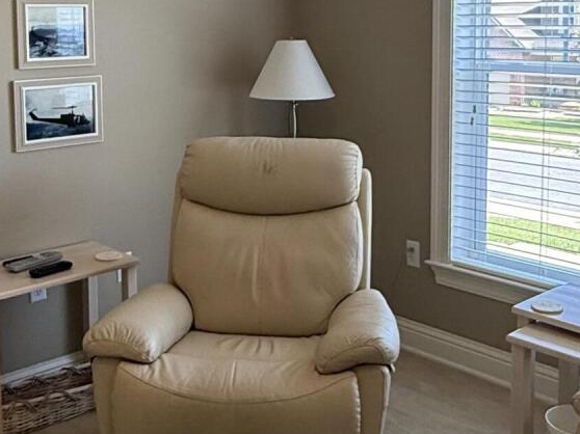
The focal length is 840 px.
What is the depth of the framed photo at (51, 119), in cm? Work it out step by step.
Endpoints: (13, 114), (101, 114)
True size ≈ 34.4 cm
Apparent size = 101 - 13 = 88 px
Depth = focal length · true size / apparent size = 840 · 34.4 / 88 = 328.4 cm
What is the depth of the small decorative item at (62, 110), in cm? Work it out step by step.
Endpoints: (12, 116), (101, 116)
True size ≈ 34.6 cm
Apparent size = 101 - 12 = 89 px
Depth = focal length · true size / apparent size = 840 · 34.6 / 89 = 326.6 cm
